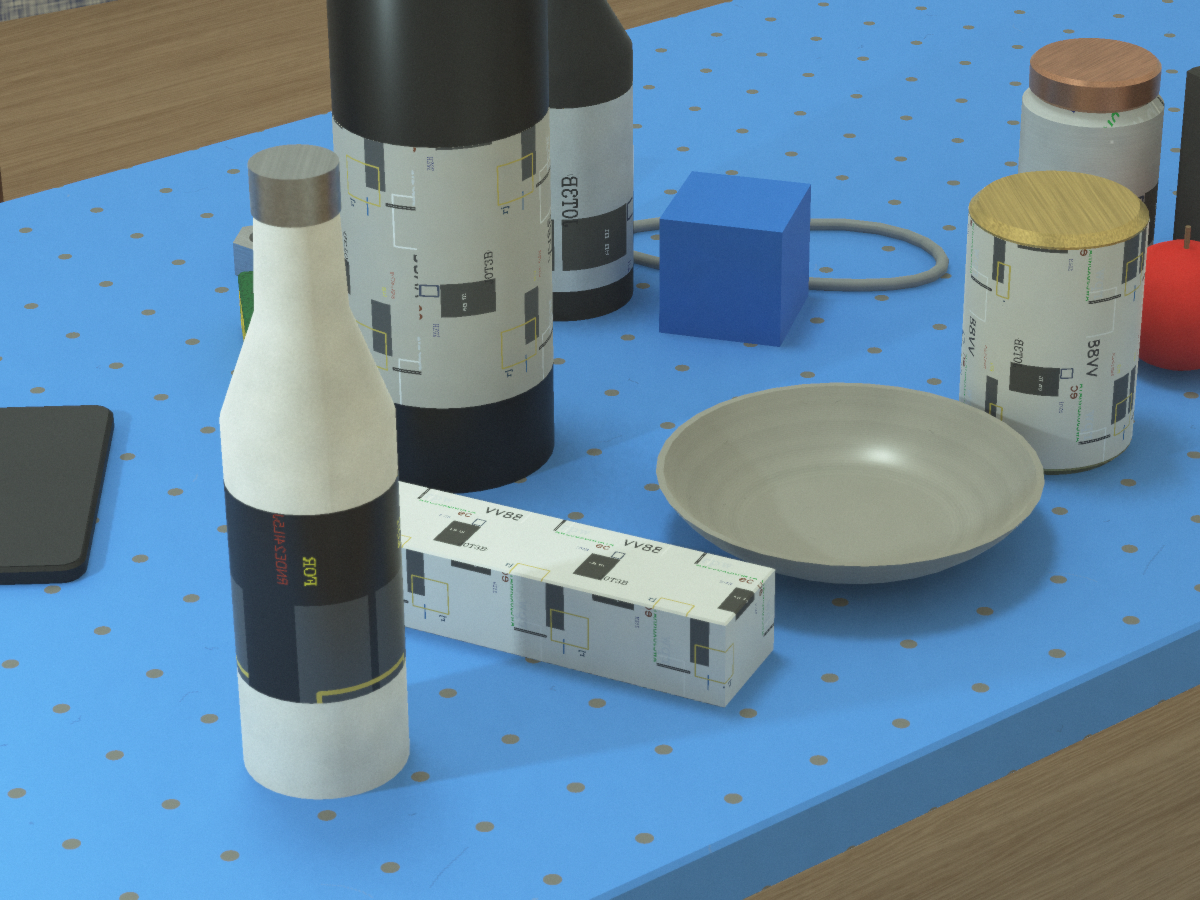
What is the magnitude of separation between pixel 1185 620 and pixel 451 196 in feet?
1.087

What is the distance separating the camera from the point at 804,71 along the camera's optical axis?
175.4 cm

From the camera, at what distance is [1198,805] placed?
235.2 cm

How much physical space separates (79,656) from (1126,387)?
446mm

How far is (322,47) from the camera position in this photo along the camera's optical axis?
374.5cm

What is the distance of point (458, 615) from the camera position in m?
1.221

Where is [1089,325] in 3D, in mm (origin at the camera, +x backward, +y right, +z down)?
(-1307, 200, -51)

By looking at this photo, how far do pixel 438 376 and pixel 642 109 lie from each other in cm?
43.8

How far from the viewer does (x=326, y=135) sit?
5.506 ft

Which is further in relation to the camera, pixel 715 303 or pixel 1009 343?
pixel 715 303

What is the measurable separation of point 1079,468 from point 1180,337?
0.098 m

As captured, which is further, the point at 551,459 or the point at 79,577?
the point at 551,459

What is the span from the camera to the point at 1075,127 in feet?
4.685

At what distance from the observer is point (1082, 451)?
1.334 m

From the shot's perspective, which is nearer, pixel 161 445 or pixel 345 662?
pixel 345 662

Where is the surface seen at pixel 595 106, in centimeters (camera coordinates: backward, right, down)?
(-143.2, -0.2, -15.3)

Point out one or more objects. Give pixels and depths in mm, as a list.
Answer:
- bottle (312,505): 1078 mm
- can (1055,313): 1303 mm

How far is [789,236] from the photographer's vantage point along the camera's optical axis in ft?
4.727
